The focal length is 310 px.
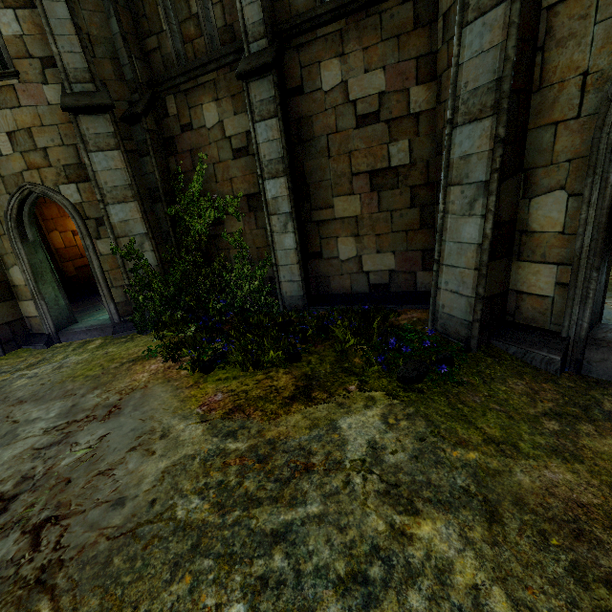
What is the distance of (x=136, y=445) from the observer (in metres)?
3.86

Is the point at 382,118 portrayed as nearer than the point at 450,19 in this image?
No

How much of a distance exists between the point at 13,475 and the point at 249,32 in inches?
327

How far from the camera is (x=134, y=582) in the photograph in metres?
2.38

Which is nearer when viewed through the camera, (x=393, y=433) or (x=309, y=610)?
(x=309, y=610)

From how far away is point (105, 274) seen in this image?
8.13 m

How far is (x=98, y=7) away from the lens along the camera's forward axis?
23.1 feet

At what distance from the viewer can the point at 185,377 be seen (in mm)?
5285

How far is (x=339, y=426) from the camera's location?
11.7 ft

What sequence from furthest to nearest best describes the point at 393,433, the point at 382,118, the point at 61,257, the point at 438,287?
the point at 61,257, the point at 382,118, the point at 438,287, the point at 393,433

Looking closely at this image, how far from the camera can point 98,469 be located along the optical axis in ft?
11.7

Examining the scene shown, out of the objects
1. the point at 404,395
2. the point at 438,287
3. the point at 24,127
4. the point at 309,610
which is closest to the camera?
the point at 309,610

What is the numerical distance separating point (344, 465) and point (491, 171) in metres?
4.02

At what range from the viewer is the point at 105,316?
10336 mm

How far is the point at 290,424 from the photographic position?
12.3 feet

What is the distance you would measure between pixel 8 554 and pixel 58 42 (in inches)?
364

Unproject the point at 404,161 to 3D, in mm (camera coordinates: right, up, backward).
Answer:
(1959, 2896, -6117)

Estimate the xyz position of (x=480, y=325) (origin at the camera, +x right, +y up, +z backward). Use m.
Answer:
(2.59, -0.29, -4.54)

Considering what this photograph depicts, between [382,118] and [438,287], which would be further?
[382,118]

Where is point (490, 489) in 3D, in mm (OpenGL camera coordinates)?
(1653, -1645, -2748)

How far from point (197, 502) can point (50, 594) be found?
3.78ft

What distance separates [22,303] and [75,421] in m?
6.16

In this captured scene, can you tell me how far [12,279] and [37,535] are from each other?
818 centimetres
